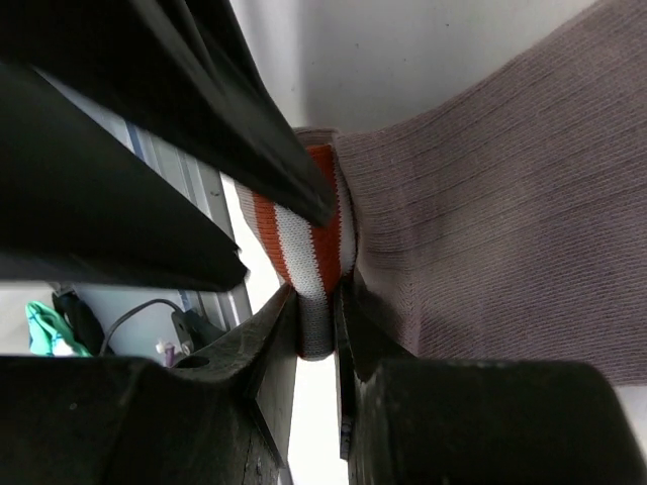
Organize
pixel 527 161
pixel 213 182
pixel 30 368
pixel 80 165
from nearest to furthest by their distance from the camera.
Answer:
1. pixel 30 368
2. pixel 80 165
3. pixel 527 161
4. pixel 213 182

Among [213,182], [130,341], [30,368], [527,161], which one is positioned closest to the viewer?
[30,368]

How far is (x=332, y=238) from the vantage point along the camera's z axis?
12.4cm

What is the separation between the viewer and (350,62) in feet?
0.382

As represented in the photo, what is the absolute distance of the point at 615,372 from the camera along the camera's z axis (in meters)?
0.095

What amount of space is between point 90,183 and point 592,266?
0.107 meters

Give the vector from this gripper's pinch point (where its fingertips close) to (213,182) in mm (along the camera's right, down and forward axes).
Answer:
(-55, -48, 52)

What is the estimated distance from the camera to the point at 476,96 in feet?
0.313

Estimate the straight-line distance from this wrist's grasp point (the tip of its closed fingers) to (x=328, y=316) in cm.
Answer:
1.9

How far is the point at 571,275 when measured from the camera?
9.4 centimetres

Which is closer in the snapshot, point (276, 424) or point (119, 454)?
point (119, 454)

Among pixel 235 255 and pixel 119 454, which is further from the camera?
pixel 235 255

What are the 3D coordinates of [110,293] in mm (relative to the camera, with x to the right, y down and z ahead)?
(-259, 62, 462)

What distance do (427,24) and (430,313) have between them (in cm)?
7.9

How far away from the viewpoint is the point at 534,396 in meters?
0.032

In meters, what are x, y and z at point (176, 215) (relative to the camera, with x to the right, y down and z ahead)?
(-0.034, -0.005, 0.086)

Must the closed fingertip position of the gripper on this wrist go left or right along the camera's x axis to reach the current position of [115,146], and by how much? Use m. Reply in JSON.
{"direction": "left", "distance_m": 0.040}

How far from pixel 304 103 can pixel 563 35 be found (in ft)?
0.261

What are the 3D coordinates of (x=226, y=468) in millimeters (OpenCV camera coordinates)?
(-17, 37, 64)

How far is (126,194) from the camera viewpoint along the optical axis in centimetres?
7.7

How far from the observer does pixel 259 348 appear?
0.084 meters

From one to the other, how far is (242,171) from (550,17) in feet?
0.230

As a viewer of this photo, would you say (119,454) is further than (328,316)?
No

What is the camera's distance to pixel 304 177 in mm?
75

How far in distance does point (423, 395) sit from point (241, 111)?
0.054 meters

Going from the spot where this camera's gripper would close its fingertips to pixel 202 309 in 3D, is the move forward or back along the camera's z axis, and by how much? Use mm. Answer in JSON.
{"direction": "forward", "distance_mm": 124}

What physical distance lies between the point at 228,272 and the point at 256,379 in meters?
0.027
